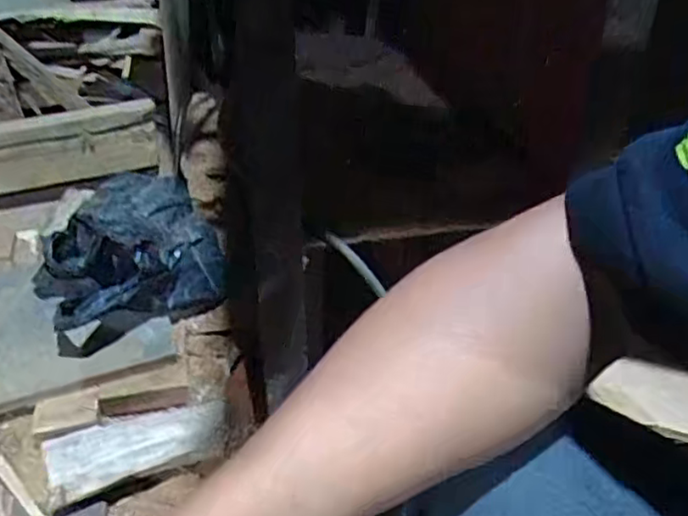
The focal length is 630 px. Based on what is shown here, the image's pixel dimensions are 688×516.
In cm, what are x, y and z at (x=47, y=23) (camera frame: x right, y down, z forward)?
(-63.0, -49.9, 131.1)

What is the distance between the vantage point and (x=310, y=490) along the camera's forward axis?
0.24m

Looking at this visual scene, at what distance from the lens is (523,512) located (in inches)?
11.30

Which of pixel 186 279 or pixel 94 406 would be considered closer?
pixel 94 406

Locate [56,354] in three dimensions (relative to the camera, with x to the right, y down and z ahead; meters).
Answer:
(-0.372, 0.125, 0.798)

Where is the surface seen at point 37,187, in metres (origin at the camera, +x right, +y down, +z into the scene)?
(-0.532, -0.123, 1.070)

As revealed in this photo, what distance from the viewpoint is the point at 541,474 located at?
293 mm

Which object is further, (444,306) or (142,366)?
(142,366)

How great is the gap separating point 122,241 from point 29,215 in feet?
1.22

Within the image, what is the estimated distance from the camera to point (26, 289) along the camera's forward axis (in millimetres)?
877

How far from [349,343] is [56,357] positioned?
63.6 cm

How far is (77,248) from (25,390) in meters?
0.22

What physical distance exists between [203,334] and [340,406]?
64.8 centimetres

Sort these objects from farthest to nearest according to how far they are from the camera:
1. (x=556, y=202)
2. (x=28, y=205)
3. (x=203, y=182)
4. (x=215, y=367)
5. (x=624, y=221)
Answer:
(x=203, y=182), (x=28, y=205), (x=215, y=367), (x=556, y=202), (x=624, y=221)

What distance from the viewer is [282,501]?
23.7 centimetres

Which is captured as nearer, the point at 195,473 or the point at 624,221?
the point at 624,221

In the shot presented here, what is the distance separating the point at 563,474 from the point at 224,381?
23.34 inches

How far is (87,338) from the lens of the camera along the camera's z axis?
2.718 feet

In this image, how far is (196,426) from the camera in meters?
0.75

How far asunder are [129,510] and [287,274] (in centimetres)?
37.8

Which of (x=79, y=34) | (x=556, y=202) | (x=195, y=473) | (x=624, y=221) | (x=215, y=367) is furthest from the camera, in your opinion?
(x=79, y=34)

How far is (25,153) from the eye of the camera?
1.04m

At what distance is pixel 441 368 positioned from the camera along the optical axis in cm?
25.6
